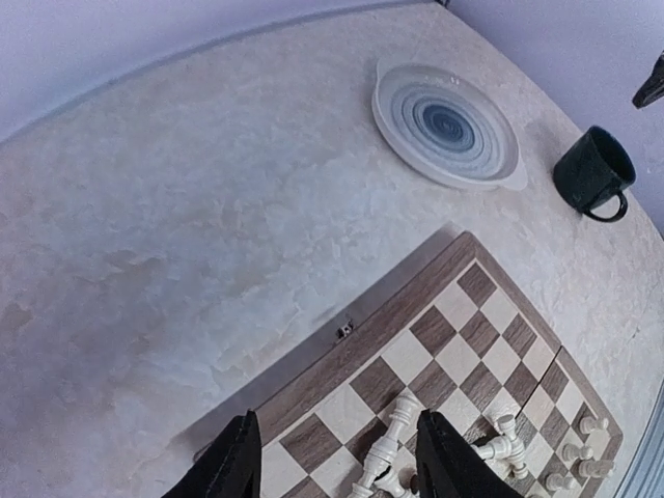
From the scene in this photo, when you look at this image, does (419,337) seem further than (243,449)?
Yes

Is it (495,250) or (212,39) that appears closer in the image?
(495,250)

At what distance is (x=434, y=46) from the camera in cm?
49.2

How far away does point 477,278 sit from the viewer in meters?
0.296

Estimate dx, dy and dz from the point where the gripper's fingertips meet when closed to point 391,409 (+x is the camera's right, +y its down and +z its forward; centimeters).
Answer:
(3.9, 6.0, 14.1)

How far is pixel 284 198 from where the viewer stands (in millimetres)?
315

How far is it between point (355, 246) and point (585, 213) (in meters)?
0.323

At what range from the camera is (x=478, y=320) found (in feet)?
0.916

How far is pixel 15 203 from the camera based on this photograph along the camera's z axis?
0.250 m

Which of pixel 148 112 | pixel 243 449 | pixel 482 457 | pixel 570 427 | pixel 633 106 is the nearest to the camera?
pixel 243 449

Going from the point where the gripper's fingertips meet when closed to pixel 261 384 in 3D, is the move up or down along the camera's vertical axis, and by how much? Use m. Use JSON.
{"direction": "down", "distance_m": 0.046}

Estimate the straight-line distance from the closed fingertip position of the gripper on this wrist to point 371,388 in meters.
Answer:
0.154

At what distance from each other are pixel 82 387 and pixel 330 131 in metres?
0.322

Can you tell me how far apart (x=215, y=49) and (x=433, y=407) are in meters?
0.438

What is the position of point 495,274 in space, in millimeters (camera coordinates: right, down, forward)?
(143, 22, 302)

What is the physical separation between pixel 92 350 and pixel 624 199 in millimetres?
554

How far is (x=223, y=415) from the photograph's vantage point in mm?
231

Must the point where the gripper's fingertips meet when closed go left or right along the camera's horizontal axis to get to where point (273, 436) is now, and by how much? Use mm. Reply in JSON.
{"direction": "left", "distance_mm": 39}

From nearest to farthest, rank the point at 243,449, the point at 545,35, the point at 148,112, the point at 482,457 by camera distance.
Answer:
the point at 243,449
the point at 482,457
the point at 148,112
the point at 545,35

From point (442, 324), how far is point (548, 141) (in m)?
0.368

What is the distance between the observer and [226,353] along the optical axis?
0.821 feet

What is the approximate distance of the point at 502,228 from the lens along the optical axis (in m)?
0.361

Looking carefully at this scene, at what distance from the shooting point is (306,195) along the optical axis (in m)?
0.321

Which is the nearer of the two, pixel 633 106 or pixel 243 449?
pixel 243 449

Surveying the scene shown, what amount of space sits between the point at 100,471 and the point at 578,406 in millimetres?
399

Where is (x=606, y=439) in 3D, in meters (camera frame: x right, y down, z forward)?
(0.269, 0.187, 0.256)

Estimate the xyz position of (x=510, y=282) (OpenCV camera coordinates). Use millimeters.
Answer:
(159, 30, 302)
